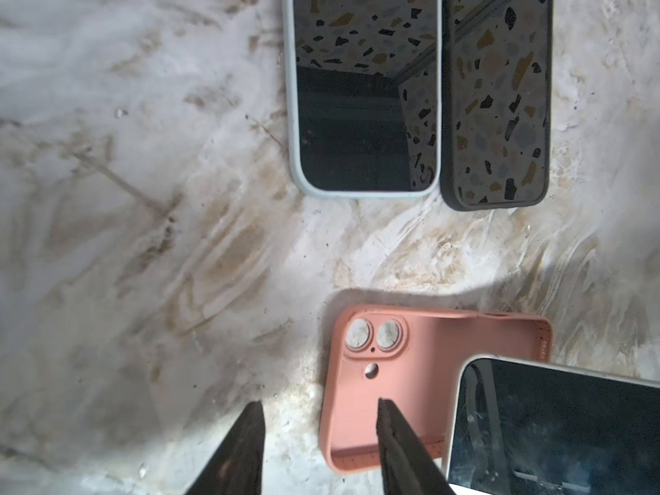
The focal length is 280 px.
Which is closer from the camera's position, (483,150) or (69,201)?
(69,201)

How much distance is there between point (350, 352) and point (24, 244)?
0.129 meters

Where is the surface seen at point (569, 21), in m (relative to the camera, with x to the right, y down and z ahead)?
(0.151, -0.133, 0.188)

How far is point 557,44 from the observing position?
7.27 inches

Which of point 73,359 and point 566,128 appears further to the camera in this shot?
point 566,128

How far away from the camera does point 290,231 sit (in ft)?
0.403

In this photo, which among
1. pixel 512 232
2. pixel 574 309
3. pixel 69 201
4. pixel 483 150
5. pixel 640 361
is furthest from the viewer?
pixel 640 361

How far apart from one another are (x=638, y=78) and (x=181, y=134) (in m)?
0.315

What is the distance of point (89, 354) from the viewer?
9.6 cm

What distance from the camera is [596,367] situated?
215 mm

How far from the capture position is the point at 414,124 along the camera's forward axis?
0.134 meters

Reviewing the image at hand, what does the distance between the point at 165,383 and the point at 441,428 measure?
145 mm

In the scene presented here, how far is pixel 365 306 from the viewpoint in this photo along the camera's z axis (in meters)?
0.134

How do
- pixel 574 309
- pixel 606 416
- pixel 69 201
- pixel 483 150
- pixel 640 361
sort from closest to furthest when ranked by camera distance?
1. pixel 69 201
2. pixel 606 416
3. pixel 483 150
4. pixel 574 309
5. pixel 640 361

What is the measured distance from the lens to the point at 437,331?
155 mm

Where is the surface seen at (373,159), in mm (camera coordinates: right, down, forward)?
(19, -36, 126)

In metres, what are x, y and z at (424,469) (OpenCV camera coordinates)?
(0.022, 0.048, 0.063)

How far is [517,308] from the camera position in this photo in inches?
7.06

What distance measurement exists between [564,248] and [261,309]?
0.205 m

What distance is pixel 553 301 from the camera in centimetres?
19.2

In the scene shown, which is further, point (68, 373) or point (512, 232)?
point (512, 232)

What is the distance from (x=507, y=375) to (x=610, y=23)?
0.240 m
